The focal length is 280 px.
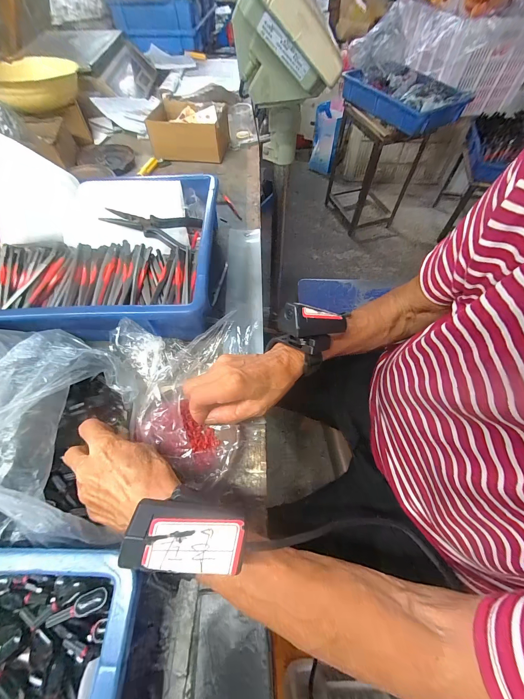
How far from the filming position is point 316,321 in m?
0.276

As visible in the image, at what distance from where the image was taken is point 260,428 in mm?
311

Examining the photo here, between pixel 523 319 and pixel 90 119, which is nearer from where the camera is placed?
pixel 523 319

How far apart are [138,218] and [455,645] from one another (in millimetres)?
537

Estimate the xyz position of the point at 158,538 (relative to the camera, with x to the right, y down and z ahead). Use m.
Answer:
(-0.057, 0.104, 0.154)

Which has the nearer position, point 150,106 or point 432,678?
point 432,678

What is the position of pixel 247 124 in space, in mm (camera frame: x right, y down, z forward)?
(-38, -578, 718)

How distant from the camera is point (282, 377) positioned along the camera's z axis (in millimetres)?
281

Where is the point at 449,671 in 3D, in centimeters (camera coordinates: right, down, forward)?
(10.4, 17.8, 15.4)

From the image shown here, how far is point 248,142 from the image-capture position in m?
0.642

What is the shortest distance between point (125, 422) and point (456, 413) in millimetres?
330

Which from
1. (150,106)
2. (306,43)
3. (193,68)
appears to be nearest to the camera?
(306,43)

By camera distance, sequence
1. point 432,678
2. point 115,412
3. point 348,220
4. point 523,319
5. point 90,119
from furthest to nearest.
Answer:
point 348,220
point 90,119
point 115,412
point 523,319
point 432,678

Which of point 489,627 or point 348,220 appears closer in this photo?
point 489,627

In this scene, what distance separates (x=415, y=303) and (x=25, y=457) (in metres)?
0.422

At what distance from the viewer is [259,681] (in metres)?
0.206

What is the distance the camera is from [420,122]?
98.4cm

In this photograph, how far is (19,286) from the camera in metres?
0.338

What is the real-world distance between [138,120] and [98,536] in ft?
2.790

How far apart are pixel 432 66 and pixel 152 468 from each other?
1777 millimetres

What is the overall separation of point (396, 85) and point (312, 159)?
2.218 ft

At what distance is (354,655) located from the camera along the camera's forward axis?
0.171 m

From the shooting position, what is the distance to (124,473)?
0.218 metres
